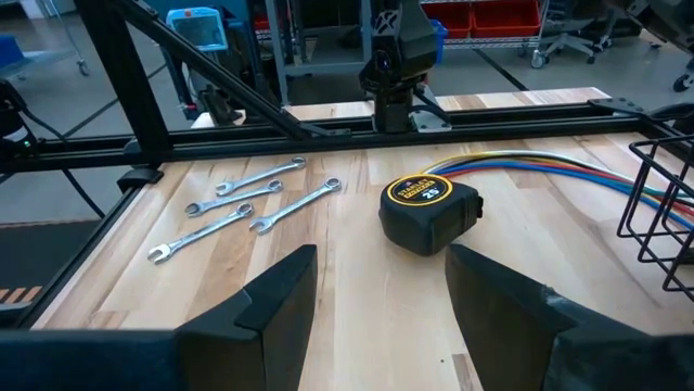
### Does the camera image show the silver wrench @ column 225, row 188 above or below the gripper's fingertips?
In the camera image, the silver wrench @ column 225, row 188 is above the gripper's fingertips.

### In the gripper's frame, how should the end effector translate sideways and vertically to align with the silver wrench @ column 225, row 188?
It's 17.5 centimetres to the left and 9.6 centimetres down.

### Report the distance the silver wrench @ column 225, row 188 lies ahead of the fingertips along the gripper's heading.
The silver wrench @ column 225, row 188 is 34.1 centimetres ahead.

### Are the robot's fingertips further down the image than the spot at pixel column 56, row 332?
No.

